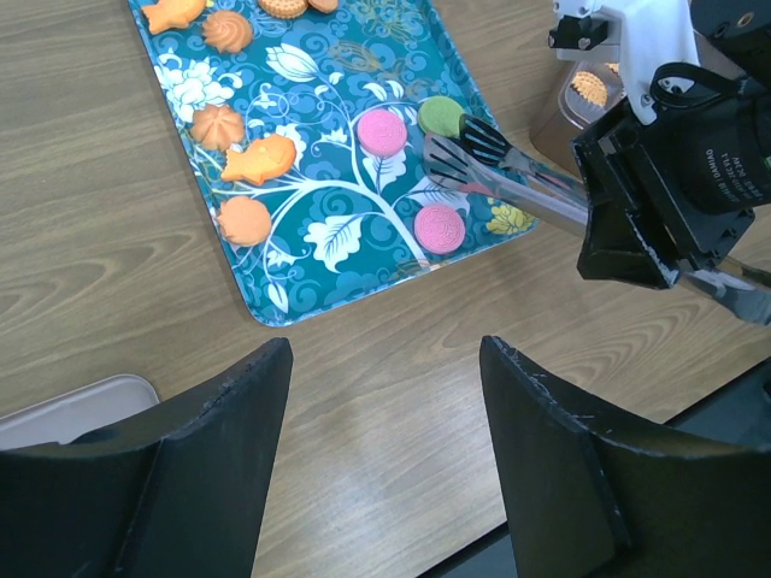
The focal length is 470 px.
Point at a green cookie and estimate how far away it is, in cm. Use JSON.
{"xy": [440, 113], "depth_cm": 42.8}
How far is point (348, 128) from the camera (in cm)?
41.0
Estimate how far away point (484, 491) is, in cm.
35.5
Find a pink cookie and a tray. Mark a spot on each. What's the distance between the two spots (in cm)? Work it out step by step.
Pink cookie: pixel (381, 131), depth ≈ 41.2 cm
Tray: pixel (309, 75), depth ≈ 41.6 cm
Difference across the image ≈ 8.3 cm
Depth difference = 41.6 - 41.2 = 0.4 cm
Straight-line distance = √(difference across the image² + depth difference²) = √(8.3² + 0.4²) = 8.3 cm
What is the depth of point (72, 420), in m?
0.30
